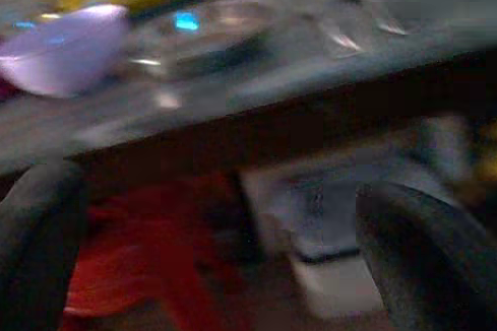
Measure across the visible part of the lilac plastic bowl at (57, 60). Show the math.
Actual span ≈ 13.1 cm
Edges: (8, 80), (127, 32)
Span in pixels = √((127 − 8)² + (80 − 32)²) = 128 px
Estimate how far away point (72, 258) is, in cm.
8.9
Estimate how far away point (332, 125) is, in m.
0.333
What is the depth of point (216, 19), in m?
0.431
